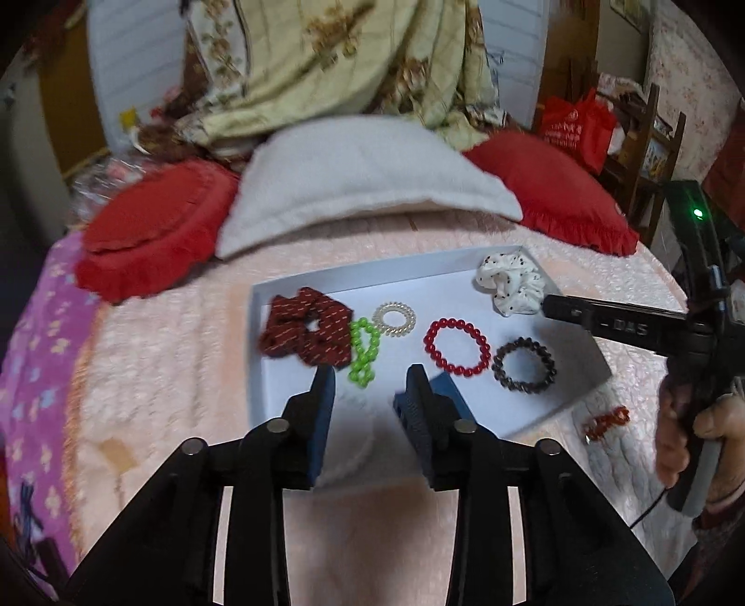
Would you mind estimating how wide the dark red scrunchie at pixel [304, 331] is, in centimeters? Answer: Roughly 8.0 centimeters.
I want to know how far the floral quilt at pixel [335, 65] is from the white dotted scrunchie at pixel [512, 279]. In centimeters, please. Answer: I get 74.1 centimeters.
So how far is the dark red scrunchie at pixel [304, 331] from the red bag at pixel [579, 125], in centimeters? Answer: Around 123.8 centimeters, point to point.
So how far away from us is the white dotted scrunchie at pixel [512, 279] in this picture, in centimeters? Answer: It's roughly 27.2 centimeters from the lens.
